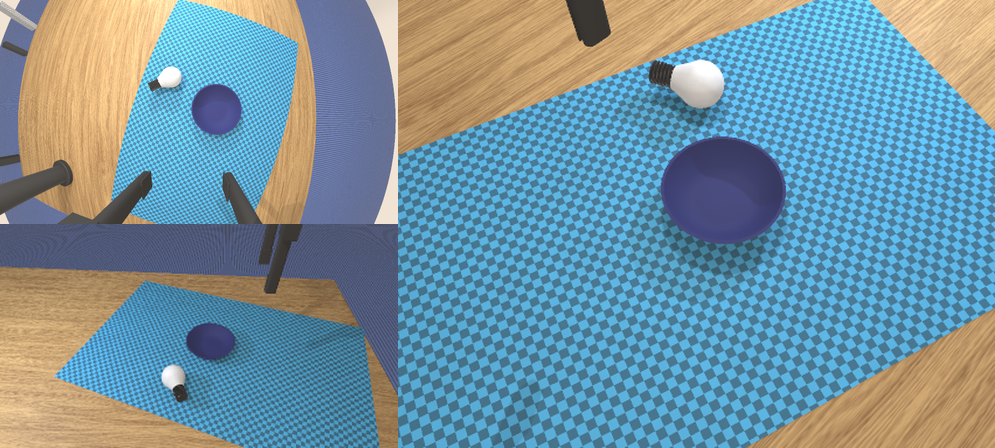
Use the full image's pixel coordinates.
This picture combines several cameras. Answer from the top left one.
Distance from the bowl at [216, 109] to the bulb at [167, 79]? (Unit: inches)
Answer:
approx 5.6 in
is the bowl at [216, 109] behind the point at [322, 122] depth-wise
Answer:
No
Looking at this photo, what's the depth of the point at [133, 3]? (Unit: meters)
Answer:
Around 0.405 m.
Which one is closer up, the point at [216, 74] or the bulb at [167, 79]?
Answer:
Closer: the bulb at [167, 79]
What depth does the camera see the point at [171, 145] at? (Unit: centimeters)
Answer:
Estimated at 38.6 cm.
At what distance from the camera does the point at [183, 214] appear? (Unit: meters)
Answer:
Maybe 0.376 m.
